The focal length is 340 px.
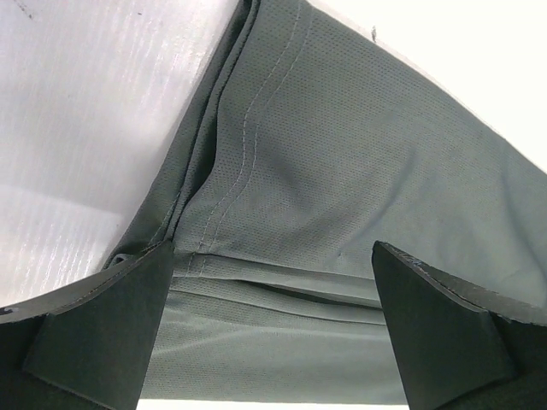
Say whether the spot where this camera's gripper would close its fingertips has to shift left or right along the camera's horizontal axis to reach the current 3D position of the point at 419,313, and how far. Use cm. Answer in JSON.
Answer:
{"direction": "right", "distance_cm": 4.5}

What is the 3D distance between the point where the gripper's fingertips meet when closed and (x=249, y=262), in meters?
0.031

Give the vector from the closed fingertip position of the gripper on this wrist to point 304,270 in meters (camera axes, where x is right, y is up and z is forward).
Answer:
(0.018, -0.017, 0.042)

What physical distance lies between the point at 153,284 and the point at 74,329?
4.8 cm

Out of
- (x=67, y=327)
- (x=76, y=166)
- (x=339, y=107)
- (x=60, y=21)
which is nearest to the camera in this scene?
(x=67, y=327)

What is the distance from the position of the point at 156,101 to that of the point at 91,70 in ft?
0.077

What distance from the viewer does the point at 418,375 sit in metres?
0.102

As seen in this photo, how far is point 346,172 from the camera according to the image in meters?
0.172

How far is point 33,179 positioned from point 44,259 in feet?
0.119

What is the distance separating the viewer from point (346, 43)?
14.1cm

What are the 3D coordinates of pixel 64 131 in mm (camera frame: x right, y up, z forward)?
(-78, 29, 123)

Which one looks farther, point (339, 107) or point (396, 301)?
point (339, 107)

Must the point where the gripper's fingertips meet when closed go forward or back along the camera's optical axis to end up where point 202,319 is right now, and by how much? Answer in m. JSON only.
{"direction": "forward", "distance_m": 0.032}

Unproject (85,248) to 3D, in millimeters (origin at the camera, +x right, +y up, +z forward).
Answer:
(-83, -17, 145)

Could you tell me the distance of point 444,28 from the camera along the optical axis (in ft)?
0.504

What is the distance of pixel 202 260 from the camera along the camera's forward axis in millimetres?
165

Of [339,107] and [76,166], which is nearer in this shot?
[76,166]

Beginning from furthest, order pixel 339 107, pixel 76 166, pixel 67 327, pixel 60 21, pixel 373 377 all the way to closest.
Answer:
pixel 373 377 → pixel 339 107 → pixel 76 166 → pixel 60 21 → pixel 67 327

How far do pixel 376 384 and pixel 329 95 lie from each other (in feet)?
0.776

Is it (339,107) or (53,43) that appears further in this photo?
(339,107)

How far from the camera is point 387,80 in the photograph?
15.6cm

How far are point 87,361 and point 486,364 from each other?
0.092m

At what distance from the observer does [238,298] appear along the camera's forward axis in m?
0.183

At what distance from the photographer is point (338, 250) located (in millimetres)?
193

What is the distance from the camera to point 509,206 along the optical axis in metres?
0.227

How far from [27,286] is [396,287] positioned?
15.3 centimetres

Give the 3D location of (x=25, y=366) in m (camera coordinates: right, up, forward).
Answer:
(-0.047, -0.029, 0.062)
